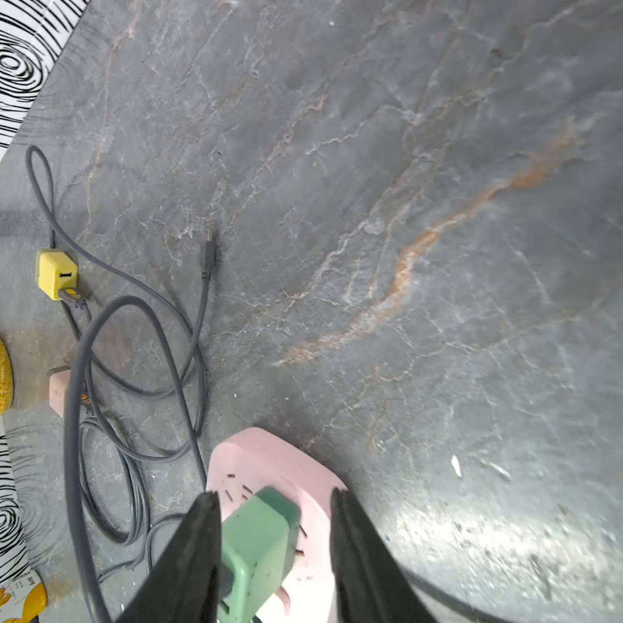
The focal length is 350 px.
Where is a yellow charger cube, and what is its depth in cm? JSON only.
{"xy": [55, 267], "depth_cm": 37.0}
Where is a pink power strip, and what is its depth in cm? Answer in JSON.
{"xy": [252, 461], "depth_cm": 20.4}
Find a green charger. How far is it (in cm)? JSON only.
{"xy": [262, 526], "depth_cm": 17.1}
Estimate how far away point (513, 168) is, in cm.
13.8
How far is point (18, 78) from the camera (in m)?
0.430
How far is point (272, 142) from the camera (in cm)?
20.9
